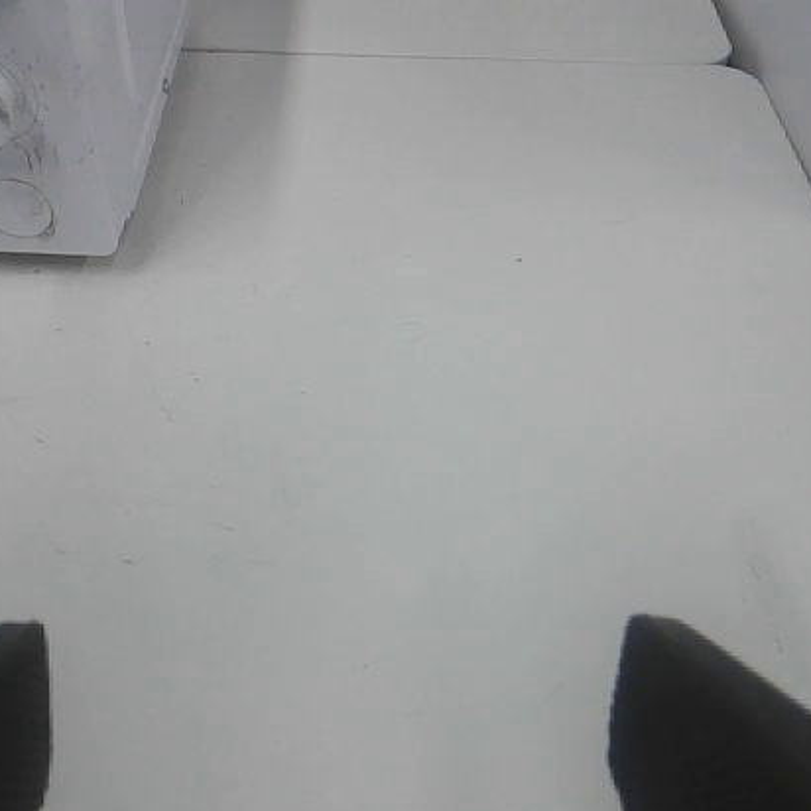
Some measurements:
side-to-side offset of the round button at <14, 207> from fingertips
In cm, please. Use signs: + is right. -15.2
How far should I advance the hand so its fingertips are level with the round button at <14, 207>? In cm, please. 40.8
